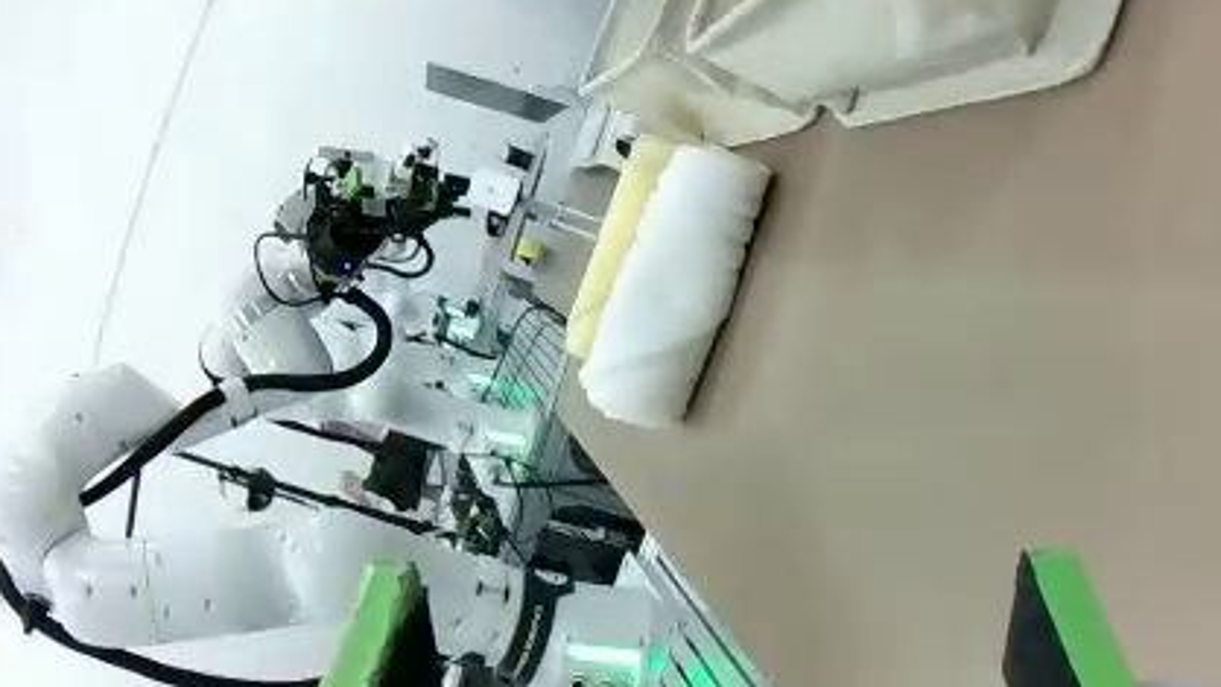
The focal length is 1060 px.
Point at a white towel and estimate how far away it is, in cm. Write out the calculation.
Position in the image: (679, 279)
Edge pixels: (621, 419), (729, 157)
Span in the image = √((729 − 621)² + (419 − 157)²) = 283 px
Real span ≈ 20.5 cm
Distance from the camera = focal length × real span / span in the image = 1060 × 20.5 / 283 = 76.8 cm
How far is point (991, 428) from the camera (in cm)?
42.3
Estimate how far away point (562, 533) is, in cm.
215.5
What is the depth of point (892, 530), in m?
0.468
